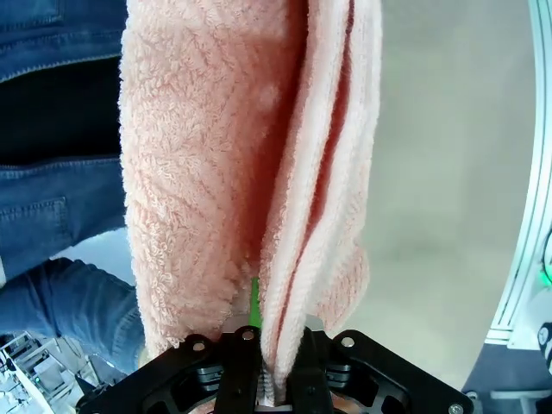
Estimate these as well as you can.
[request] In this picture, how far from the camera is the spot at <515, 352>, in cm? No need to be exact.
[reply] 131 cm
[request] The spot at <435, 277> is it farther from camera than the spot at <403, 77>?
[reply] Yes
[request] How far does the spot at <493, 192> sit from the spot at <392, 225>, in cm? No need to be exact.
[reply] 19 cm
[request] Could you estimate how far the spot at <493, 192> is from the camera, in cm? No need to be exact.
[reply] 43 cm
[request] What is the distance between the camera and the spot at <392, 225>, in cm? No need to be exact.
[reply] 51 cm
